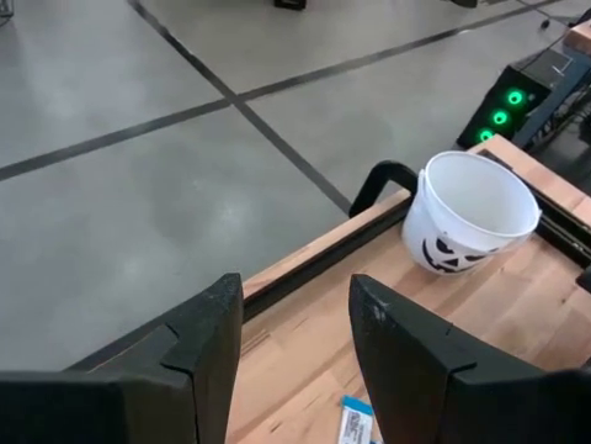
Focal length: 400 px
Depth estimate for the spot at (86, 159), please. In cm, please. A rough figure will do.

168 cm

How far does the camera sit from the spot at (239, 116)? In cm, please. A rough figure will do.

211 cm

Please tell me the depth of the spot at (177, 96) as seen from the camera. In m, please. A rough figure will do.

2.10 m

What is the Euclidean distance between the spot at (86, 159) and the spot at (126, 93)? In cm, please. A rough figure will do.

54 cm

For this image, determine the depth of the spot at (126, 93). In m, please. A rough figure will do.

2.03 m

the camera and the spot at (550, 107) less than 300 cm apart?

Yes

